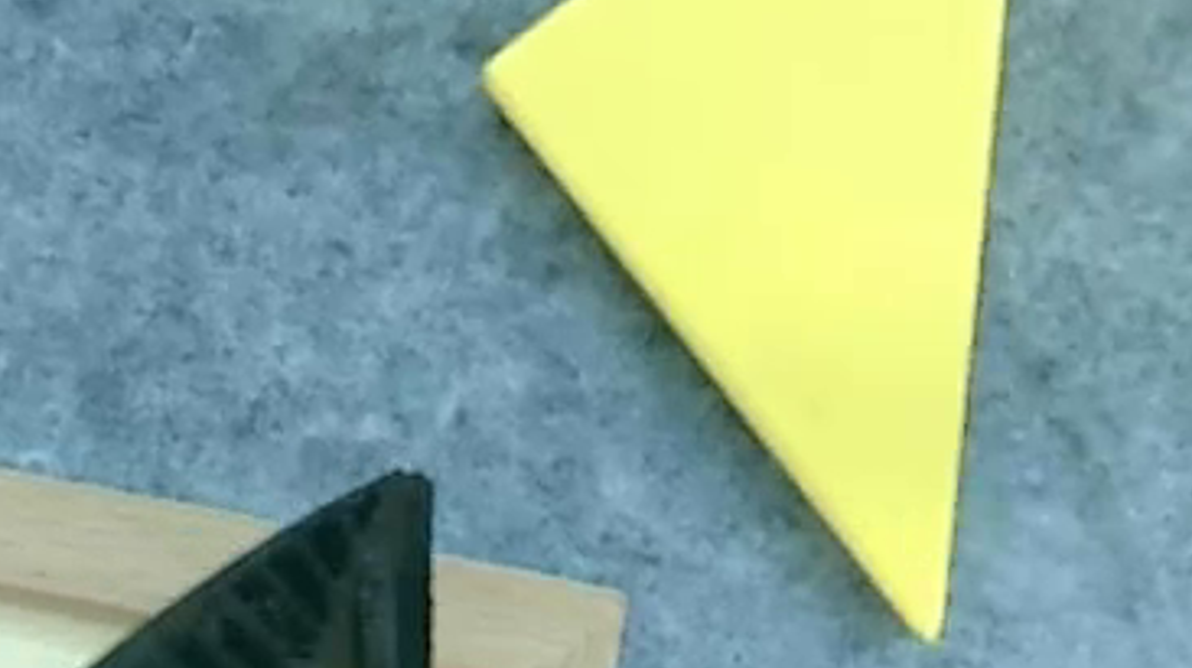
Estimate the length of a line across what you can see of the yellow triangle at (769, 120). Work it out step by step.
True size ≈ 4.7 cm
Edge pixels: (491, 93), (990, 143)
Size in pixels = sqrt((990 - 491)^2 + (143 - 93)^2) = 501 px
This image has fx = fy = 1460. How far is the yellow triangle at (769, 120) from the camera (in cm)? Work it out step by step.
Depth = focal length * true size / size in pixels = 1460 * 4.7 / 501 = 13.7 cm
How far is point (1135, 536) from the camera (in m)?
0.140
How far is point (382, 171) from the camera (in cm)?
15.0
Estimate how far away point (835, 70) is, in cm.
13.8
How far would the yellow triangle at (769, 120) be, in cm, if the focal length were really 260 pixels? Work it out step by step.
Depth = focal length * true size / size in pixels = 260 * 4.7 / 501 = 2.4 cm
